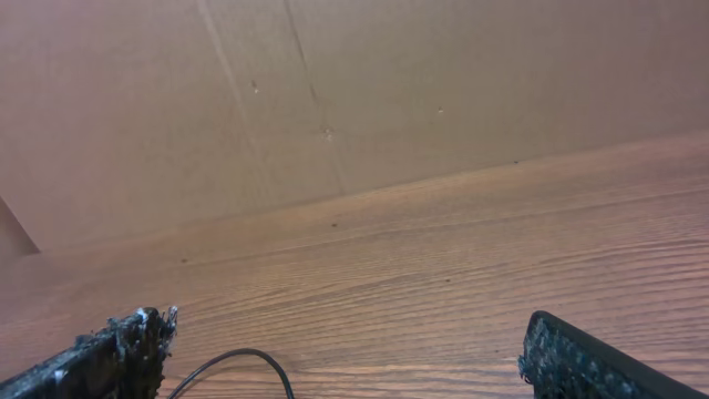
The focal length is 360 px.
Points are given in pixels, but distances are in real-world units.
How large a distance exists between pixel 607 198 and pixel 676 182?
0.257 ft

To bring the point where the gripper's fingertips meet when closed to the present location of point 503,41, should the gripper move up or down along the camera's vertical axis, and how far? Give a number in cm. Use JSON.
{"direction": "up", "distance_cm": 26.0}

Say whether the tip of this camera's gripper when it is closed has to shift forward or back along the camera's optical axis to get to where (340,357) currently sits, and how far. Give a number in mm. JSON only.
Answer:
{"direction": "forward", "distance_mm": 236}

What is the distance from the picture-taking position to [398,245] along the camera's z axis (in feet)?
1.53

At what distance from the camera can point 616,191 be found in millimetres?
439

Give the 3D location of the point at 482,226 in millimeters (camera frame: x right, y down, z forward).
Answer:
(165, 36, 452)

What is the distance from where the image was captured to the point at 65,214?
2.691ft

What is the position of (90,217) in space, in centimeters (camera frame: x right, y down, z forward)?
(-59.4, 4.6, 81.0)

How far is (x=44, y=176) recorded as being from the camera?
0.78 m

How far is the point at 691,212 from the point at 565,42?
0.896ft

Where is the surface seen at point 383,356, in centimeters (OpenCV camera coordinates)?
(2.9, 14.1, 31.8)

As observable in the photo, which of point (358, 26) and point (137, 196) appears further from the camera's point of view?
point (137, 196)

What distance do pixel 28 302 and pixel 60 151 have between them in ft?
1.00

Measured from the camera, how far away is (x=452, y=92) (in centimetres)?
55.7

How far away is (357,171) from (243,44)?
28.2 centimetres

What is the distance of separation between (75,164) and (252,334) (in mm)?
631

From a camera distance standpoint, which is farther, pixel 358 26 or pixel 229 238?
pixel 229 238

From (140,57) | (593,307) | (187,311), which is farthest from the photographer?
(140,57)

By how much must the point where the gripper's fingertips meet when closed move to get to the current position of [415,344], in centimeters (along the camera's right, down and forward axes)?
(5.8, 9.6, 22.5)

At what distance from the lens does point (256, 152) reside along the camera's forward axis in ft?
2.18

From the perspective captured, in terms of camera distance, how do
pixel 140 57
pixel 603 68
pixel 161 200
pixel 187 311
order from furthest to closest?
1. pixel 161 200
2. pixel 140 57
3. pixel 603 68
4. pixel 187 311

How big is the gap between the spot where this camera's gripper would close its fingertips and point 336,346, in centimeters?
27.2

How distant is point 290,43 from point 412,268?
398 millimetres

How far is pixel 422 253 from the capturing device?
1.435 ft

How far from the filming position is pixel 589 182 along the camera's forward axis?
18.65 inches

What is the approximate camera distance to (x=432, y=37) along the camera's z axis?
0.53 meters

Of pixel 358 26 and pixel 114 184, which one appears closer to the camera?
pixel 358 26
